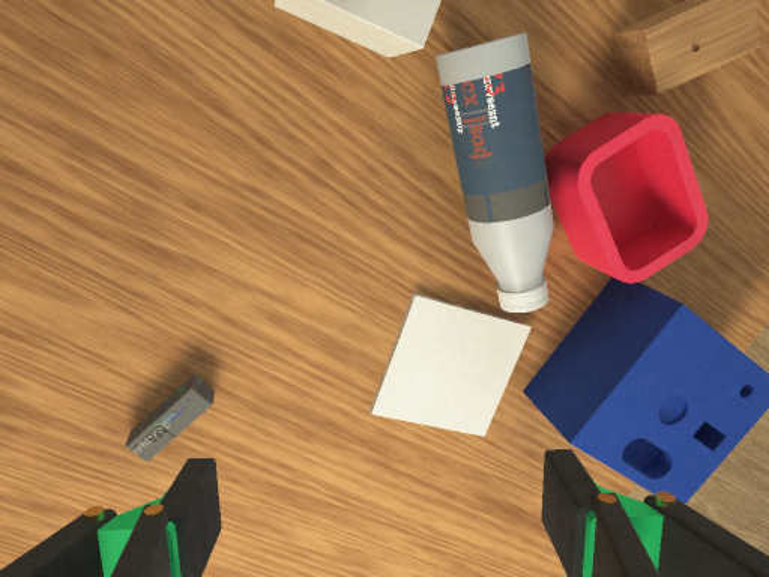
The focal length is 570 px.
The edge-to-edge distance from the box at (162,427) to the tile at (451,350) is 0.102 m.
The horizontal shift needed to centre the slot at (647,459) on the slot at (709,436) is 0.045 m.
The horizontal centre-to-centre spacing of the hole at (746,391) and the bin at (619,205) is 0.143 m.
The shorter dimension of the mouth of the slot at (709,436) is 0.013 m.
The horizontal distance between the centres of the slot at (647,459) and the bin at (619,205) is 0.163 m.
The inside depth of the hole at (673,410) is 0.003 m.
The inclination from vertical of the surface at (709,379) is 90°.
